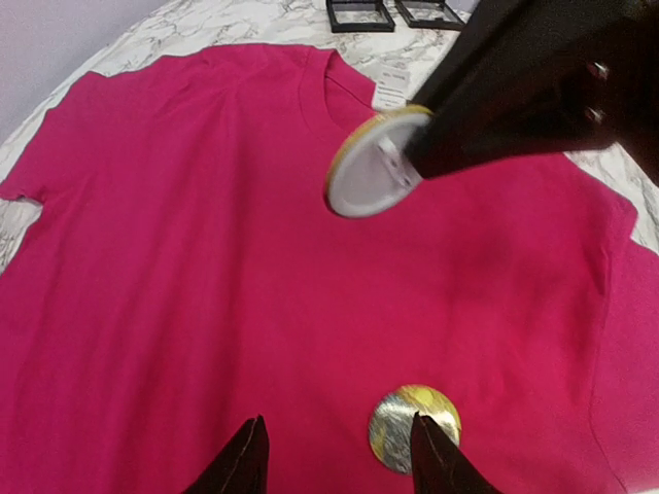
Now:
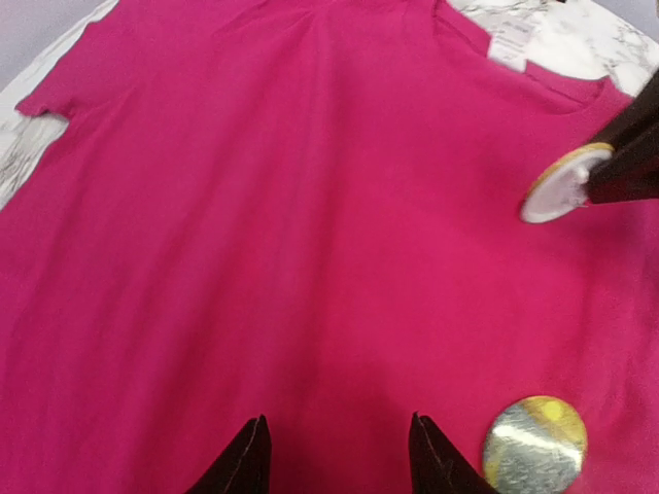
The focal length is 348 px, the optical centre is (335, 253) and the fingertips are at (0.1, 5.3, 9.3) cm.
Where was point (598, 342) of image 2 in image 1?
[464, 341]
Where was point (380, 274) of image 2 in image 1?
[277, 305]
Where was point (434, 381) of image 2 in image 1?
[323, 382]
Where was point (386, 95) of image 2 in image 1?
[281, 161]
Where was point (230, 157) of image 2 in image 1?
[166, 228]
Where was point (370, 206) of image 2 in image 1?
[268, 254]
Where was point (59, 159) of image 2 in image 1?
[38, 237]
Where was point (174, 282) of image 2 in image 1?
[133, 329]
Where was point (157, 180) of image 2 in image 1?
[115, 251]
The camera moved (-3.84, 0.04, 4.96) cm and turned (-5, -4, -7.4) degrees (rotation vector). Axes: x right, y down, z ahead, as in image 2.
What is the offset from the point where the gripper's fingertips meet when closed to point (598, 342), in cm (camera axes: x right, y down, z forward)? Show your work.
In image 1: (464, 341)
Lens distortion: too large to triangulate
Depth ≈ 11.6 cm
Right of the camera ≈ 11.2 cm
Down from the camera ≈ 3.8 cm
From the fingertips = (right, down, depth) - fingertips = (11.2, 3.8, 11.6) - (0.1, 5.3, 9.3) = (11.1, -1.5, 2.3) cm
Between the fingers? no
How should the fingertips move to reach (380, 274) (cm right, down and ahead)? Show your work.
In image 1: (277, 305)
Lens distortion: small
Corrected for the turn = (277, 305) rotated by (5, 4, 7.4) degrees = (298, 268)
Disparity in x = 298 - 380 = -82 px
Pixels from centre = 298 - 335 = -37 px
Depth = (focal length × move right - pixels from centre × move ahead) / disparity = (348 × (-3.84) - (-37) × 4.96) / (-82) = (-1336.32 - (-183.52)) / (-82) = -1152.8 / (-82) = 14.1 cm
Right of the camera = (x - centre x) × depth / focal length = (380 - 335) × 14.1 / 348 = 1.8 cm
Down from the camera = (y - centre y) × depth / focal length = (274 - 253) × 14.1 / 348 = 0.9 cm
From the fingertips = (right, down, depth) - fingertips = (1.8, 0.9, 14.1) - (0.1, 5.3, 9.3) = (1.7, -4.4, 4.8) cm
Between the fingers? no
